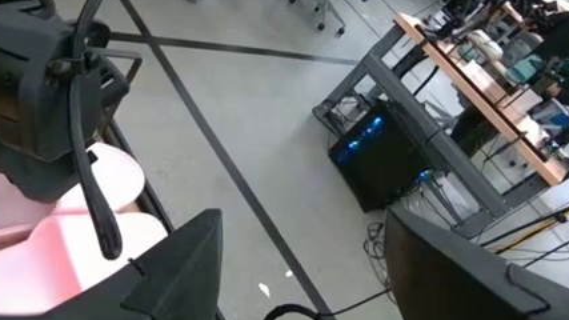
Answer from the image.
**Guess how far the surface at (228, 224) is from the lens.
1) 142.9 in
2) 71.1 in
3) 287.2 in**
2) 71.1 in

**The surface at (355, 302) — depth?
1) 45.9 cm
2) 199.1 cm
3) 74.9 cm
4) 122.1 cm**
2) 199.1 cm

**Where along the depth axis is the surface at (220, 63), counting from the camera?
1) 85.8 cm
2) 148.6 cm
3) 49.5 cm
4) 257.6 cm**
4) 257.6 cm

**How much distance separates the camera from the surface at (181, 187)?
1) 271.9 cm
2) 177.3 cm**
2) 177.3 cm

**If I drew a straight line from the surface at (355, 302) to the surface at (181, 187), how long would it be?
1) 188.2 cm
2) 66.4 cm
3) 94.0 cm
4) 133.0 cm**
3) 94.0 cm

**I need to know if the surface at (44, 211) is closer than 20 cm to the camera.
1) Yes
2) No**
2) No

